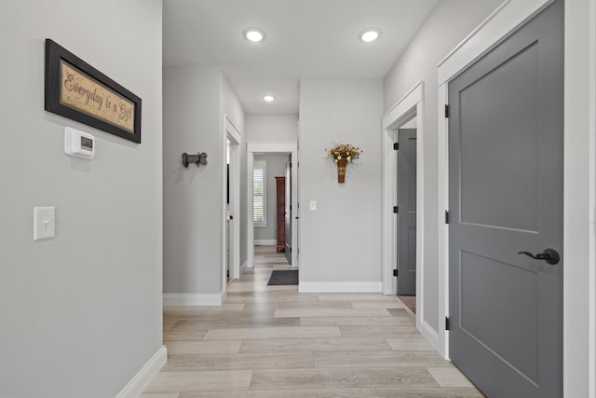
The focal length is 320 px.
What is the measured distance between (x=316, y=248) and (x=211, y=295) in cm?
127

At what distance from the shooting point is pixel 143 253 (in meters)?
1.87

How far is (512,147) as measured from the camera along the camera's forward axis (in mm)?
1577

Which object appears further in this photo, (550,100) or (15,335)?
(550,100)

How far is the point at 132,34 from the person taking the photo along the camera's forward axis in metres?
1.76

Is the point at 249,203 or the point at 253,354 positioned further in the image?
the point at 249,203

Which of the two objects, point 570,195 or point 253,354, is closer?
point 570,195

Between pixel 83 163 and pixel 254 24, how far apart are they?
6.17ft

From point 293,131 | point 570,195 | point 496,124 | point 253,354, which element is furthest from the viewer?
point 293,131

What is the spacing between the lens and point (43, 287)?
3.75 feet

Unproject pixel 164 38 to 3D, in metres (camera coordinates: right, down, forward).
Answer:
(-1.19, -1.43, 2.82)

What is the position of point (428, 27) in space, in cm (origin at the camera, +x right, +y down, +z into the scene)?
(103, -134, 248)

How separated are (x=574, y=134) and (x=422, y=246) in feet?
5.21

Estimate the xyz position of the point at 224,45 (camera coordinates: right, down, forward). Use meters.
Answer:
(-0.68, -1.43, 2.94)

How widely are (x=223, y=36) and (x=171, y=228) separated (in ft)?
6.42

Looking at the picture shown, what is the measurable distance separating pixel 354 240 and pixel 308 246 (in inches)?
21.5

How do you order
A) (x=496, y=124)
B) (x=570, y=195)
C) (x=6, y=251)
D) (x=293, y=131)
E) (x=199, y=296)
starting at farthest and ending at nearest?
1. (x=293, y=131)
2. (x=199, y=296)
3. (x=496, y=124)
4. (x=570, y=195)
5. (x=6, y=251)

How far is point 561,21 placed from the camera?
126 centimetres

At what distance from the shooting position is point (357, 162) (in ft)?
12.2

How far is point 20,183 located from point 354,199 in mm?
3129

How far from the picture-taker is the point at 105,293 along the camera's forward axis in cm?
150

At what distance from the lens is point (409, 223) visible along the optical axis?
3643mm

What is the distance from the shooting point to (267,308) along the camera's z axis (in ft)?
10.7
